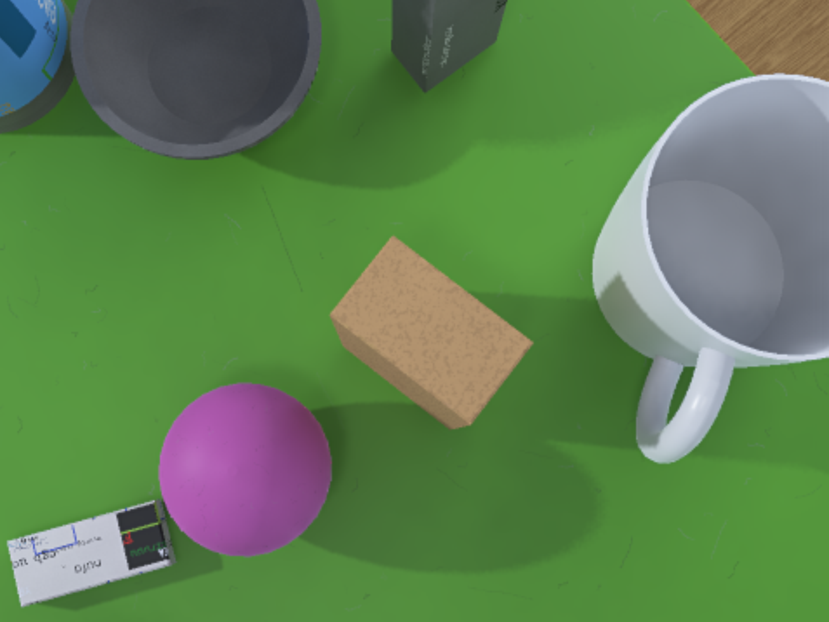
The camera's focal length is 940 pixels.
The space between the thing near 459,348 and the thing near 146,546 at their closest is 3.4 inches.
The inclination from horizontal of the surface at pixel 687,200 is 0 deg.
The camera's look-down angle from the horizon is 82 deg.
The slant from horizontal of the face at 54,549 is 0 deg.
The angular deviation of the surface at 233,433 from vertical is 67 deg.
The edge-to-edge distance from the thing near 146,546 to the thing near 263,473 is 0.5 inches.
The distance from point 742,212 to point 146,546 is 9.7 inches.
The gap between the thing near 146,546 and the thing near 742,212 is 6.5 inches.
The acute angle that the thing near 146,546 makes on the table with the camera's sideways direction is 16 deg.
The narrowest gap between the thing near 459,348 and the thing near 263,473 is 1.0 inches.
